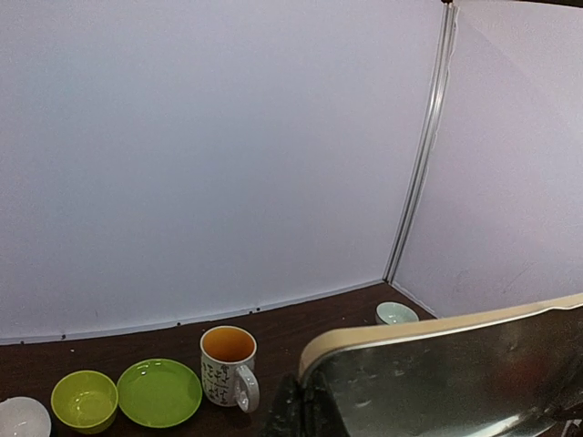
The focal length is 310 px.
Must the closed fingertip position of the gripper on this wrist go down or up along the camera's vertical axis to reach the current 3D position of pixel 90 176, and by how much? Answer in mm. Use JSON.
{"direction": "up", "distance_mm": 144}

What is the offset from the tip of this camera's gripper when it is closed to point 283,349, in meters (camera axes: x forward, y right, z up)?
(0.527, -0.035, -0.206)

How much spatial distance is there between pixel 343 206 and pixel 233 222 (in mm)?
307

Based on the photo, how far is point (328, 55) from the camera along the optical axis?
61.5cm

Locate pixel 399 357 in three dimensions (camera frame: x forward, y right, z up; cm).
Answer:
(10.4, 3.7, -4.9)

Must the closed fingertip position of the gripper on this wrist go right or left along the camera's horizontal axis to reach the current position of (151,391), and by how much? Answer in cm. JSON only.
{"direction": "left", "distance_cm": 25.5}

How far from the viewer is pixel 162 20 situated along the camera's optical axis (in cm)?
41.6

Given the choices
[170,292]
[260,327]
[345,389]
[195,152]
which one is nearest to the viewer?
[345,389]

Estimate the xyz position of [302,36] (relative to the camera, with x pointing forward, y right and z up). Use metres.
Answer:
(0.566, 0.007, 0.405)

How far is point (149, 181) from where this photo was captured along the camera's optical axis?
518mm

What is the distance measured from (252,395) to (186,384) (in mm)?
156

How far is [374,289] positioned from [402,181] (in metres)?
0.345

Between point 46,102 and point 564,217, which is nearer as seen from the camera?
point 46,102

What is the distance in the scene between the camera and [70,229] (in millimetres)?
458

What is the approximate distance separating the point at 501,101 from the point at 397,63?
30.8 cm

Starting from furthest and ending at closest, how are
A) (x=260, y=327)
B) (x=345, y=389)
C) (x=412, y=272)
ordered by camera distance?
(x=412, y=272) > (x=260, y=327) > (x=345, y=389)

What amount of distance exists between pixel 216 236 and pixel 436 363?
574mm

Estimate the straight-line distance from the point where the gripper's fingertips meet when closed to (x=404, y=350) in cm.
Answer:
3.9

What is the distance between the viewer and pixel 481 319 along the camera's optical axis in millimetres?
111

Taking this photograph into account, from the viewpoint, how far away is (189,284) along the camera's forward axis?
64.0cm

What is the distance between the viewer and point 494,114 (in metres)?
0.688

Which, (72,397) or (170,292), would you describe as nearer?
(72,397)

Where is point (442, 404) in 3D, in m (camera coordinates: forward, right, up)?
(0.129, 0.074, -0.092)

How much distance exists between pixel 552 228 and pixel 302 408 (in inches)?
31.66

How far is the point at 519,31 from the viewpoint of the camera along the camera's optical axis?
1.874 ft

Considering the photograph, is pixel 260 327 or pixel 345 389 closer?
pixel 345 389

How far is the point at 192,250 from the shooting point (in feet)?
2.021
